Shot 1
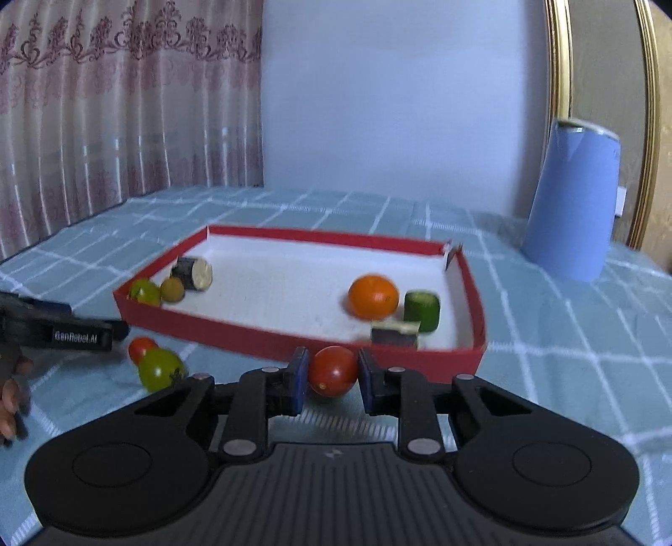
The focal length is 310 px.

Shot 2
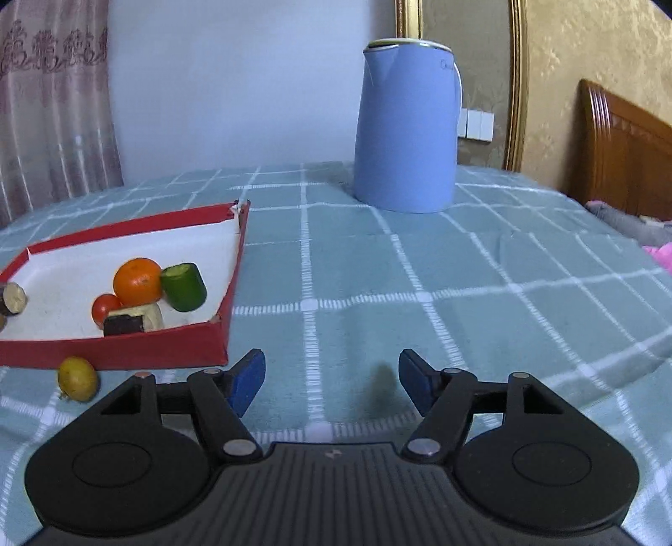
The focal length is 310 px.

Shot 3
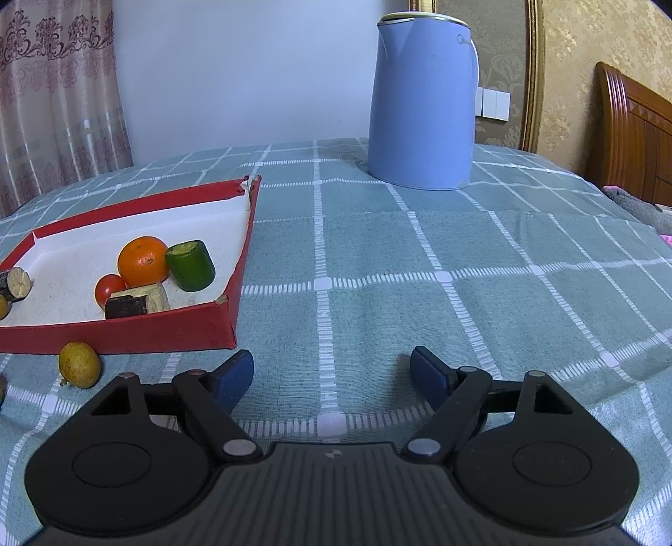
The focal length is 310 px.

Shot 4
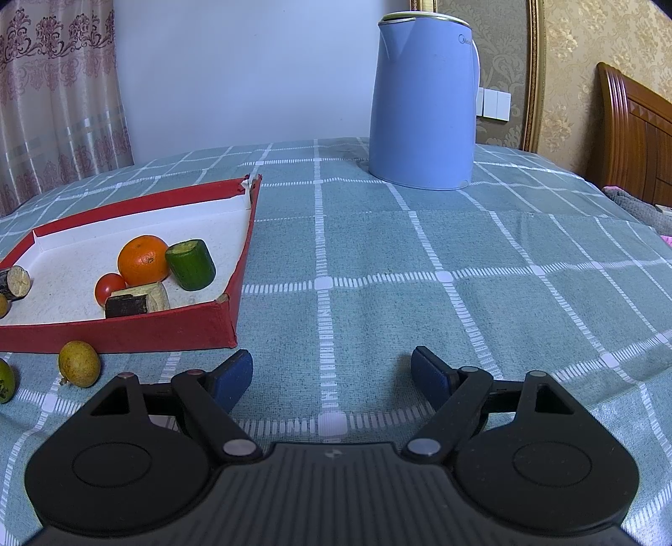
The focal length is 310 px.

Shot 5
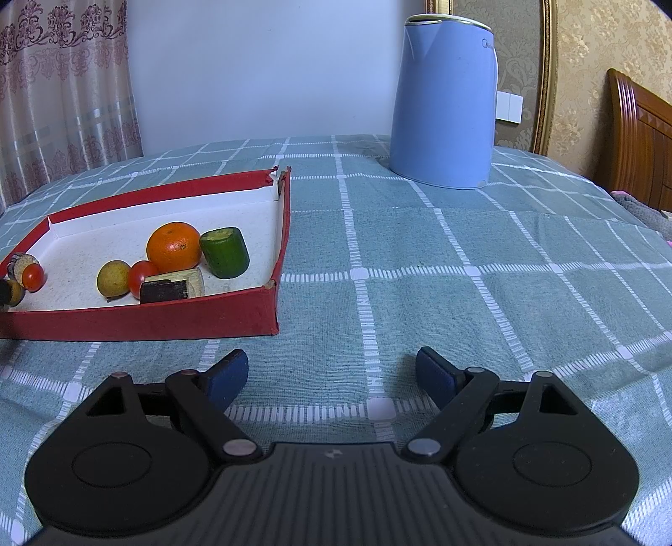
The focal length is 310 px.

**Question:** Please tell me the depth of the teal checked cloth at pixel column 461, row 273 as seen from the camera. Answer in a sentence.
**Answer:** The picture puts the teal checked cloth at pixel column 461, row 273 at a depth of 22.3 centimetres.

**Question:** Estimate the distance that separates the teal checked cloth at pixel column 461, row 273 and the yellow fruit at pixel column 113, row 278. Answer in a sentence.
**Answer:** The distance from the teal checked cloth at pixel column 461, row 273 to the yellow fruit at pixel column 113, row 278 is 25.7 centimetres.

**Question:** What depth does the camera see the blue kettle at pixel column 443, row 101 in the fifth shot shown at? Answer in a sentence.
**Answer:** The blue kettle at pixel column 443, row 101 in the fifth shot shown has a depth from the camera of 31.6 centimetres.

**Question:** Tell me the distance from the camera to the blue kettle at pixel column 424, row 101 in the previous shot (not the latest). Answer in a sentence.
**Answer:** The range from the camera to the blue kettle at pixel column 424, row 101 in the previous shot (not the latest) is 31.3 centimetres.

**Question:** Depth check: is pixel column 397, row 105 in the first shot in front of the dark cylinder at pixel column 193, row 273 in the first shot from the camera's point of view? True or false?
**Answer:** False.

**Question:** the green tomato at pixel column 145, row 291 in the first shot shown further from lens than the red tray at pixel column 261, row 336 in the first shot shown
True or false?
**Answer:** True.

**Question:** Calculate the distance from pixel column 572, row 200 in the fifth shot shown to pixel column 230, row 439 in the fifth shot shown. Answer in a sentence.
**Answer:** distance from pixel column 572, row 200 in the fifth shot shown to pixel column 230, row 439 in the fifth shot shown is roughly 52.6 centimetres

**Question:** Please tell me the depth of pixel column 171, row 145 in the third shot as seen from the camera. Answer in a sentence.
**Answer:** Pixel column 171, row 145 in the third shot is at a depth of 110.5 centimetres.

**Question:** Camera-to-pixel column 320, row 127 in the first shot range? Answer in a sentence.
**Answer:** The distance from the camera to pixel column 320, row 127 in the first shot is 120.6 centimetres.

